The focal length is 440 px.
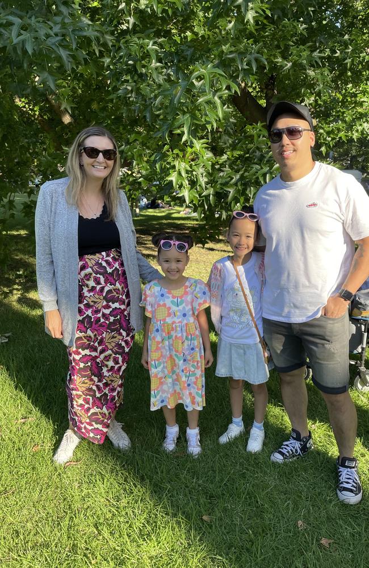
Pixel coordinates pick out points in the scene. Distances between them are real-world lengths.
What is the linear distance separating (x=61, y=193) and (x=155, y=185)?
44.2 inches

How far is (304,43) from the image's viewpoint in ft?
16.4

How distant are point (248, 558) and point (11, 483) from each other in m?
1.50

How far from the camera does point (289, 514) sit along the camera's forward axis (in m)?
2.43

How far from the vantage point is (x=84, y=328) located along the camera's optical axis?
2721mm

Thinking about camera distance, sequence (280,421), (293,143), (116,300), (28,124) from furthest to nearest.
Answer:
(28,124) → (280,421) → (116,300) → (293,143)

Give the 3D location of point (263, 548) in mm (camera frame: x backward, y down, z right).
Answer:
(-2240, 1337, 401)

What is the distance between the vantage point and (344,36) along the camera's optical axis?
200 inches

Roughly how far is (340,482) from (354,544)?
371 mm

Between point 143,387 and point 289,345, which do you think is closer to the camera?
point 289,345

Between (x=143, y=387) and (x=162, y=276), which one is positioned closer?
(x=162, y=276)

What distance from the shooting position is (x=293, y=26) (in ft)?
13.6

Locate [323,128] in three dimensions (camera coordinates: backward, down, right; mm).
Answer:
(-4695, -1647, 1472)

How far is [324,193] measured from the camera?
2197 mm

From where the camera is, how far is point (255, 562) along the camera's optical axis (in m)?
2.17

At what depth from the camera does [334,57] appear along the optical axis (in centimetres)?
497

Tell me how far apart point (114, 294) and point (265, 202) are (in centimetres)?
105

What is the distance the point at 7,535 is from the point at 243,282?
1.92 metres

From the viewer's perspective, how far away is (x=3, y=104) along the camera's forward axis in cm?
371

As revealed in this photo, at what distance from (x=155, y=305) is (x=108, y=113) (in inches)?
93.4

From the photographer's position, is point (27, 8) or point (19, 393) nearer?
point (27, 8)

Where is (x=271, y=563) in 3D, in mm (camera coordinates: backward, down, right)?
(-2162, 1366, 426)

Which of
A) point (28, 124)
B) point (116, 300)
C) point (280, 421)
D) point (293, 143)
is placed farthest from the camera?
point (28, 124)
